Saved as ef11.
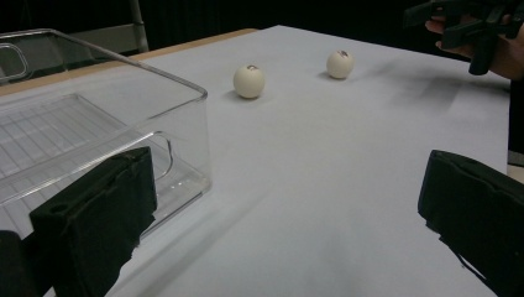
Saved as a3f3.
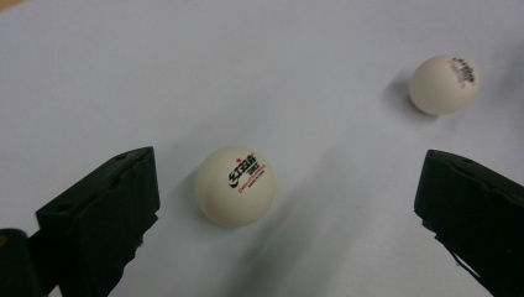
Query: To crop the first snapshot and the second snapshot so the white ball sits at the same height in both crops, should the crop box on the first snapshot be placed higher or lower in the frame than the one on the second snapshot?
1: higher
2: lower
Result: 1
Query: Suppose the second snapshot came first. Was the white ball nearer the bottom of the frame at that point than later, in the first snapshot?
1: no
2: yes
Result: 2
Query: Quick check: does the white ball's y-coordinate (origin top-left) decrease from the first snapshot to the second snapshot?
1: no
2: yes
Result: 1
